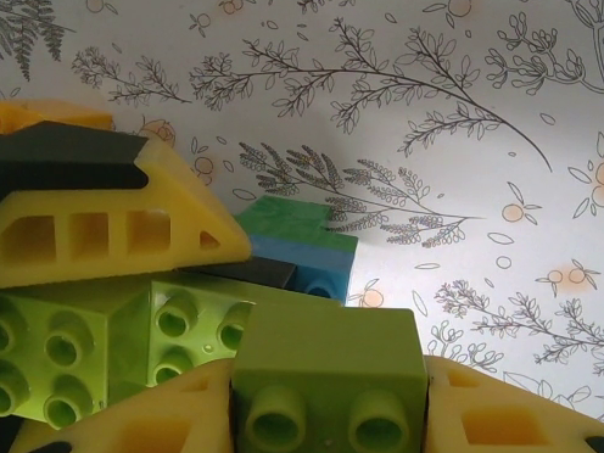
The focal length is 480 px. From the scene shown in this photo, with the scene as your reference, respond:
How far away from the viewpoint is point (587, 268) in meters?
0.20

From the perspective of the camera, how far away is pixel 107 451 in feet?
0.22

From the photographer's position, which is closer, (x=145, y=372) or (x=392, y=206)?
(x=145, y=372)

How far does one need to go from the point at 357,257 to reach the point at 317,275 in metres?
0.07

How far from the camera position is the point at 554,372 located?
0.22 meters

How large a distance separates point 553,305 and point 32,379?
0.656 ft

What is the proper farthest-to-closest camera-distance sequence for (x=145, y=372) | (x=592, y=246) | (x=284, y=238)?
(x=592, y=246), (x=284, y=238), (x=145, y=372)

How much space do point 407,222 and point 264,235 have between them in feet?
0.24

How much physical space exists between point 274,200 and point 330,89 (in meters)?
0.06

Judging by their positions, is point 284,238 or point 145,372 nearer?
point 145,372

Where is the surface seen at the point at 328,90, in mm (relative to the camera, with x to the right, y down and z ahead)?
(11, -59, 204)

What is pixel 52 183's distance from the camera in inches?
3.78

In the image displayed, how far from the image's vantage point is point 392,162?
20.6 centimetres

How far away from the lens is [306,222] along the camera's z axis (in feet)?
0.64

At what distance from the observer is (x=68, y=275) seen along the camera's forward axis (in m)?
0.10

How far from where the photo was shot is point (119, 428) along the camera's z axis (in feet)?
0.24

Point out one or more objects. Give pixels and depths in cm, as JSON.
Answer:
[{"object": "small green brick", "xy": [330, 391], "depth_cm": 7.9}]

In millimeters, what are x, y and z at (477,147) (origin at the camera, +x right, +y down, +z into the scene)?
(75, -33, 198)
